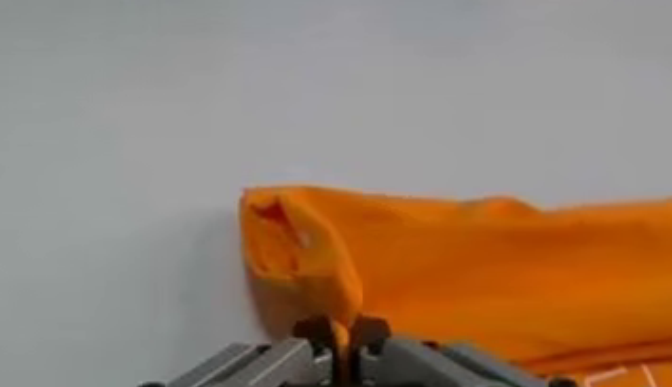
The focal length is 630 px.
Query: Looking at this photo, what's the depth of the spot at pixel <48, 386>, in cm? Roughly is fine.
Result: 20 cm
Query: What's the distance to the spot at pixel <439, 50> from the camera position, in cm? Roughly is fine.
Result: 47 cm
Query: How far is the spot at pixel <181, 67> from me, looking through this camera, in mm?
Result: 392 mm
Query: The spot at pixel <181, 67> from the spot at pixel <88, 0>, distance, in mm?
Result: 135 mm
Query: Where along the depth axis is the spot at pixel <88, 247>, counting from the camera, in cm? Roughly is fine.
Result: 25 cm
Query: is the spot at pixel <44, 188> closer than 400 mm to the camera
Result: yep
